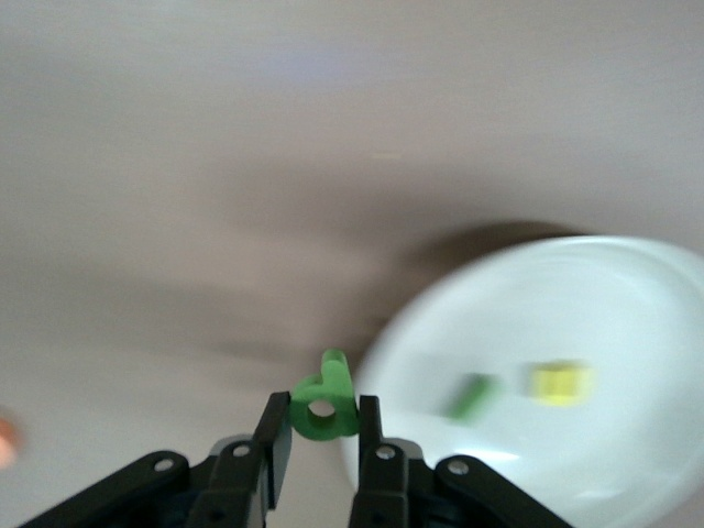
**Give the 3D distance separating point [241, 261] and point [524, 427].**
18.1 cm

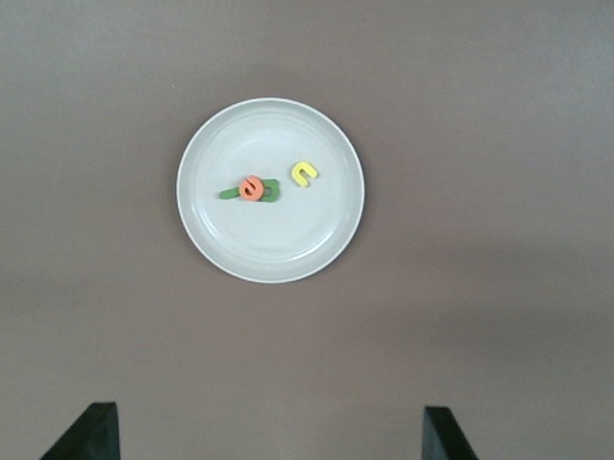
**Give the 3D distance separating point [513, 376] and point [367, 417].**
17.9 cm

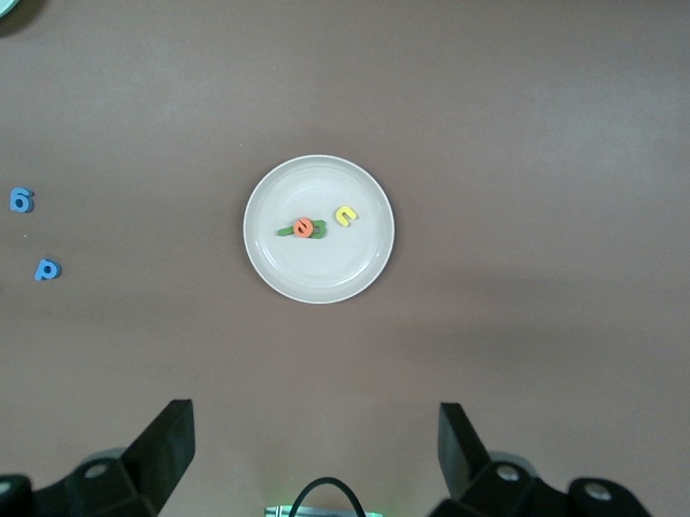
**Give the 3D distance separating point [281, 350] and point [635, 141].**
55.9 cm

